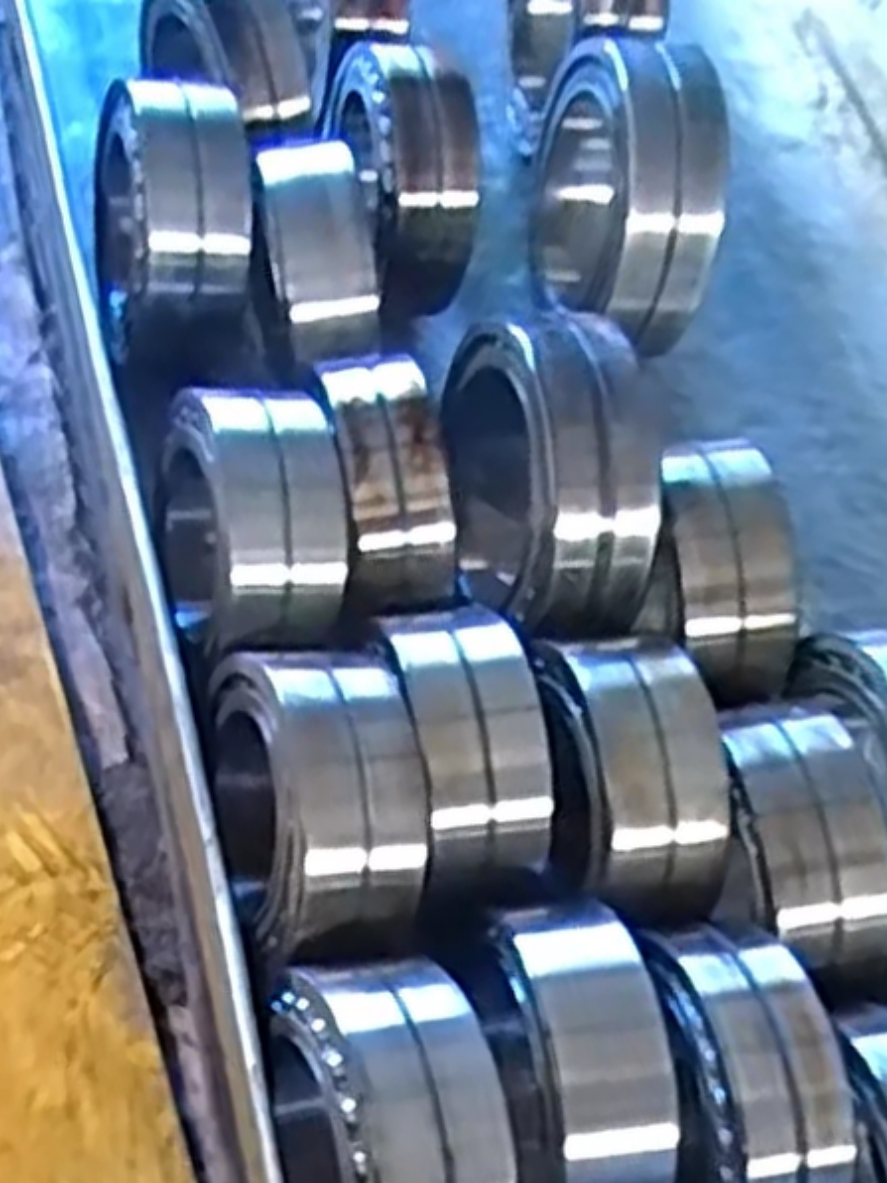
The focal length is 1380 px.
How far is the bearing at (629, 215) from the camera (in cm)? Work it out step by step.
Endpoints: (665, 40), (641, 354)
Physical span: about 21.1 cm
Span in pixels = sqrt((665 - 641)^2 + (354 - 40)^2) = 315 px
Distance from the camera = focal length * physical span / span in pixels = 1380 * 21.1 / 315 = 92.4 cm
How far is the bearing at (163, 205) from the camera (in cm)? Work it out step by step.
Endpoints: (165, 80), (165, 362)
Physical span: about 17.5 cm
Span in pixels = 362 - 80 = 282 px
Distance from the camera = focal length * physical span / span in pixels = 1380 * 17.5 / 282 = 85.6 cm
